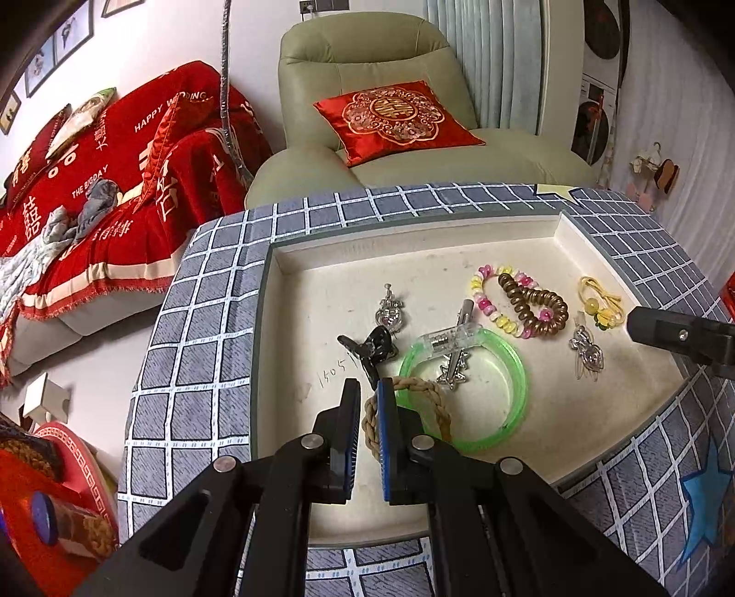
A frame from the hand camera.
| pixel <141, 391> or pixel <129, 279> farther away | pixel <129, 279> |
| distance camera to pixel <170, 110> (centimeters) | 50.7 |
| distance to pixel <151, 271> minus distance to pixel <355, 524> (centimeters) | 55.3 |
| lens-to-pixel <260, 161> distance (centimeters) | 105.8 |
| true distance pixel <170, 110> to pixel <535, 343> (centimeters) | 99.6 |
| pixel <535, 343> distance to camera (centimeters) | 17.3 |
